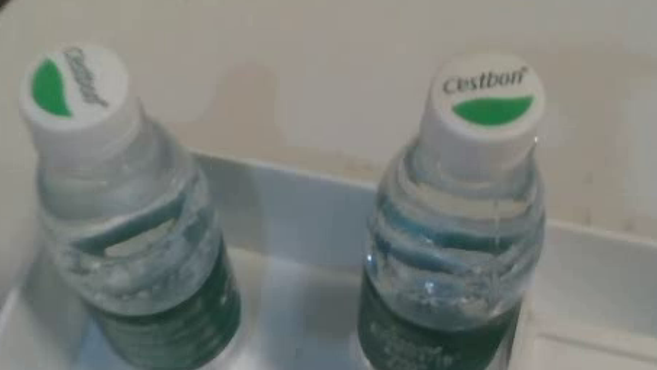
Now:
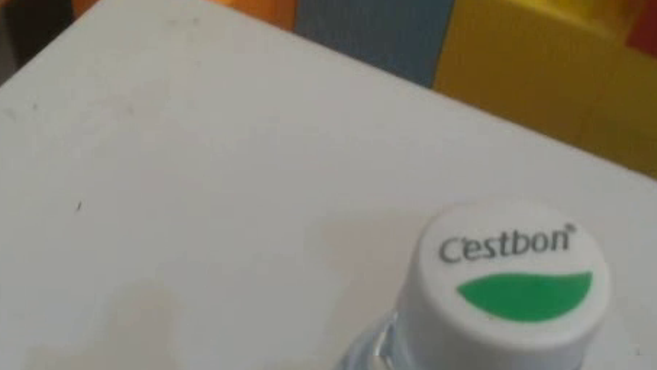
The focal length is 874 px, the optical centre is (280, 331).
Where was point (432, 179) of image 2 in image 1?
out of view
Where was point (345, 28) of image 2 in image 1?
out of view
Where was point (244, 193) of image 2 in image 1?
out of view
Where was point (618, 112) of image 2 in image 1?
out of view
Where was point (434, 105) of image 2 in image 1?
out of view
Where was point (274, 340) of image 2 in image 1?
[371, 109]
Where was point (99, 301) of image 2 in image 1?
[215, 75]
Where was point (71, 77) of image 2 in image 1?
out of view
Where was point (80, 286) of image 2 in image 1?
[199, 62]
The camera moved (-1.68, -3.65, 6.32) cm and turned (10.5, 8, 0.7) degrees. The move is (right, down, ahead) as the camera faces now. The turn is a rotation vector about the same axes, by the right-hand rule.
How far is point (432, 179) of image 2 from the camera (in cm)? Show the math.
Match in image 1: out of view, so can't triangulate
Estimated depth ≈ 51.0 cm
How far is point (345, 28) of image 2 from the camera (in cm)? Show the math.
Match in image 1: out of view, so can't triangulate
Estimated depth ≈ 90.0 cm
